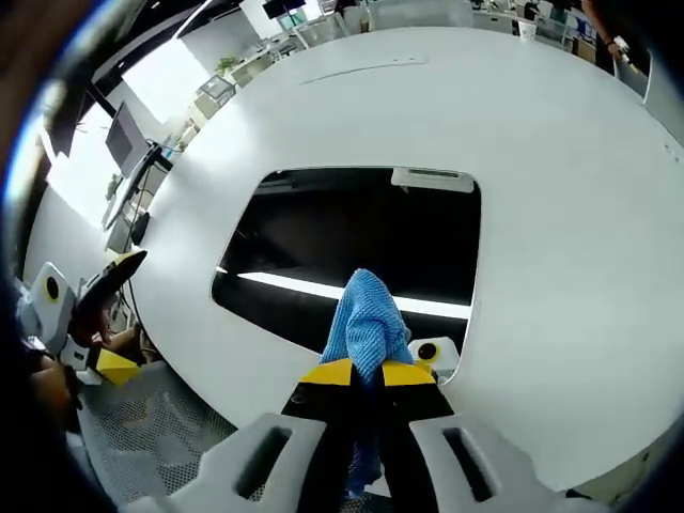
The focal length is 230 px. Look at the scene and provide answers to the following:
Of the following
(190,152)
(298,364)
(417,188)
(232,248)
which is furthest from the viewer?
(190,152)

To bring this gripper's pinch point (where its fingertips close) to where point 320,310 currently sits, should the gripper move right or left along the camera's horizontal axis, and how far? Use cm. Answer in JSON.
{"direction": "left", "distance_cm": 3.5}

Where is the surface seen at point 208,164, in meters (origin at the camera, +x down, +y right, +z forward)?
(-0.191, -0.288, 0.350)

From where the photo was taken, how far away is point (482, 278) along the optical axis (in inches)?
5.04

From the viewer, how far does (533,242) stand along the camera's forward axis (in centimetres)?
12.4

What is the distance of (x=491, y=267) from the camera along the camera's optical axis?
5.08 inches

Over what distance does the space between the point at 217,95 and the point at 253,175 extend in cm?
376.3

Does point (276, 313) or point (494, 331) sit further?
point (276, 313)

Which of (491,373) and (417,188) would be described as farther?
(417,188)

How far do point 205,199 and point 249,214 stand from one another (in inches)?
5.55

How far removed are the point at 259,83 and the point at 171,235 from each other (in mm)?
657

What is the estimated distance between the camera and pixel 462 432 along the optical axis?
51 mm

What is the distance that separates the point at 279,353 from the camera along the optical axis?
0.151m

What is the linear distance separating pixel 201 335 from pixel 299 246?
0.467ft

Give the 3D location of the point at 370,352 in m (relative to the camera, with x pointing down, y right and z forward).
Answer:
(0.042, 0.007, 0.096)

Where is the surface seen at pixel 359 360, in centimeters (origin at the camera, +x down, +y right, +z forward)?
(4.5, 0.3, 9.5)

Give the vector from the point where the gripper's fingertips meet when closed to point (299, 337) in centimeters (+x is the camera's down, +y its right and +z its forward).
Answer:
(-0.2, -4.9, 2.0)

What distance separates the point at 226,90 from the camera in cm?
232.7

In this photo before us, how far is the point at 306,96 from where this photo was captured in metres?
0.334

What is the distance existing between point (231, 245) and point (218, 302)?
6.2 centimetres

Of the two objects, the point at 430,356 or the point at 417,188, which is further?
the point at 417,188

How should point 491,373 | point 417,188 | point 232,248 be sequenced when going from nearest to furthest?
point 491,373
point 417,188
point 232,248

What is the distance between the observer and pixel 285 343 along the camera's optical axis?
6.00 inches

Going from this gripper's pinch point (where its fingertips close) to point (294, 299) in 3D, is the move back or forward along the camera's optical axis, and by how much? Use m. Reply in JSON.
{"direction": "forward", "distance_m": 0.033}

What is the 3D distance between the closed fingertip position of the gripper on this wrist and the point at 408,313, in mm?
32

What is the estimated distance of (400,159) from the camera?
0.190 m

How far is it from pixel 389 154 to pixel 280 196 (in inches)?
4.55
